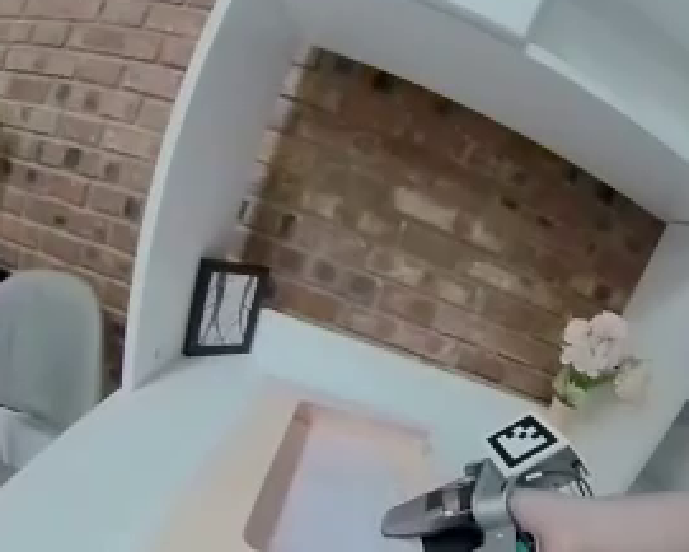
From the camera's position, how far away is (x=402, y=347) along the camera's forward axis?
0.739m

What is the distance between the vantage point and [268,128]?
0.710 meters

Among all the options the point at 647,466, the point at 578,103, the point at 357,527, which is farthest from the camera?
the point at 647,466

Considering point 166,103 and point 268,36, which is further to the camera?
point 166,103

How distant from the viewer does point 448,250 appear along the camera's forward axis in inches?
27.55

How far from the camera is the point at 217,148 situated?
0.509 m

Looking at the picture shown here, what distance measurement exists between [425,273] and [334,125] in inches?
12.14

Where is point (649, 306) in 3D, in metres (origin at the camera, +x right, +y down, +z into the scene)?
(0.506, 0.027, 0.518)

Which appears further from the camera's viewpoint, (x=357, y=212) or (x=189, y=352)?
(x=357, y=212)

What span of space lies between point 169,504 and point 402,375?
437 mm

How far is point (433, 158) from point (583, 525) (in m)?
0.616

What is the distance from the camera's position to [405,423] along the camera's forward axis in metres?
0.476

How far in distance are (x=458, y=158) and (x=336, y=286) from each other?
319mm

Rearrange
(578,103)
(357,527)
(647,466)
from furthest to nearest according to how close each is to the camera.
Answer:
(647,466) → (578,103) → (357,527)

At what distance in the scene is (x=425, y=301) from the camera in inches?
28.32

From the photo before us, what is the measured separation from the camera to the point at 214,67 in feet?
1.381

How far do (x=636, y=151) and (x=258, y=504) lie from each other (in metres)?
0.576

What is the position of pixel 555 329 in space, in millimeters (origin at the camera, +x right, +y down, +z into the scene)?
(422, 95, 693)

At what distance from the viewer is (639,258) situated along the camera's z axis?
648mm

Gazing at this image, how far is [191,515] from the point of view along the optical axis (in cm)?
25.2

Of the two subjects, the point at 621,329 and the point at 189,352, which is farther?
the point at 189,352

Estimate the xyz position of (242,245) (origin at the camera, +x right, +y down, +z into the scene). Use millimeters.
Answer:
(-188, -59, 747)

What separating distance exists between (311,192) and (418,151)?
0.654ft
